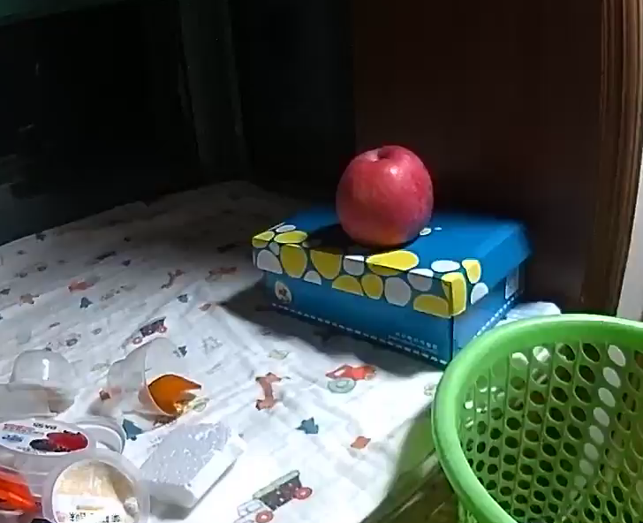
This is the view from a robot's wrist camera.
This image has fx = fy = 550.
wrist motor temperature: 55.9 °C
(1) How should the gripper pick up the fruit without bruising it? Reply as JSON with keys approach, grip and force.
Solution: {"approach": "from above, centred on the fruit", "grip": "close evenly on opposite sides at the widest part", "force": "light, just enough to stop slipping"}
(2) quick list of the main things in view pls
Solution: Apple, cardboard box, plastic basket, clear plastic cups, patterned cloth
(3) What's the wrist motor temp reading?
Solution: 55.9 °C
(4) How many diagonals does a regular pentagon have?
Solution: A regular pentagon has five diagonals.
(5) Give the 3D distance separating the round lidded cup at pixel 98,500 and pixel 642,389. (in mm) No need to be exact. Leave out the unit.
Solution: 430
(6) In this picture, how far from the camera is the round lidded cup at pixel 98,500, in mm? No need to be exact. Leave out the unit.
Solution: 301
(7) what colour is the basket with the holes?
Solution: Green
